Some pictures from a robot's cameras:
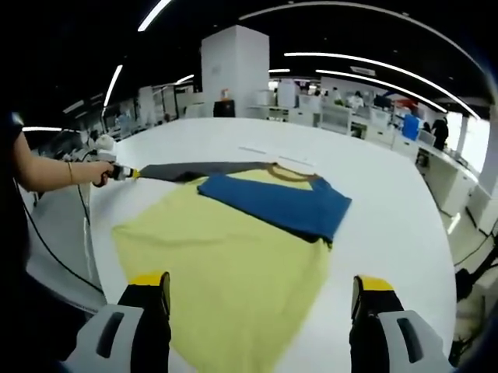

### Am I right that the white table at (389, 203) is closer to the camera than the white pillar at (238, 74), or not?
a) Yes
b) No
a

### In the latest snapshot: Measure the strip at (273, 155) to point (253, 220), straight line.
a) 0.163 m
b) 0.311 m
b

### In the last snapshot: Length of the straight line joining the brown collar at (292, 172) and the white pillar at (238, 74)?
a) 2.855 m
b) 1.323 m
a

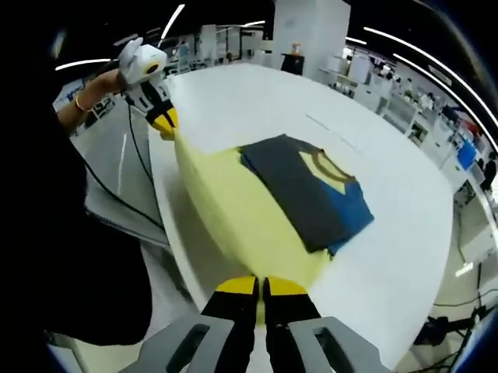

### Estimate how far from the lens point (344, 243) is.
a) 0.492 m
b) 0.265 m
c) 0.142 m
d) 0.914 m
b

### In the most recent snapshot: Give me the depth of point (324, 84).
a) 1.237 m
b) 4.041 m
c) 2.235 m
c

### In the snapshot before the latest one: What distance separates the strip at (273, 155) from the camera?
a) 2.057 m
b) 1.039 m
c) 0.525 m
c

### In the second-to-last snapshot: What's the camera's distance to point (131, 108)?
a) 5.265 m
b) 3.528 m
b

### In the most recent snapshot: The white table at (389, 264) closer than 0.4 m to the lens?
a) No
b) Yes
b

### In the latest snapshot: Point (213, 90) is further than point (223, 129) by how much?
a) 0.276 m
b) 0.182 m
a

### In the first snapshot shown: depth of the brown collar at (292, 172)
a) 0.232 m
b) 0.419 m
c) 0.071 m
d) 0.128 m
b

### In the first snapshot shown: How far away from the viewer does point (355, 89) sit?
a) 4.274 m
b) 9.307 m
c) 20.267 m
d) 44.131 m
a

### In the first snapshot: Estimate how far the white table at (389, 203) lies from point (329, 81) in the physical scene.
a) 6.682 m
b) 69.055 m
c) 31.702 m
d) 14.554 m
a

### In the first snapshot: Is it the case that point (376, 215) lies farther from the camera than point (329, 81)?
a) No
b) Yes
a

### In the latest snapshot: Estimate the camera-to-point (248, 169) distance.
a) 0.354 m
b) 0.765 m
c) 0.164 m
a

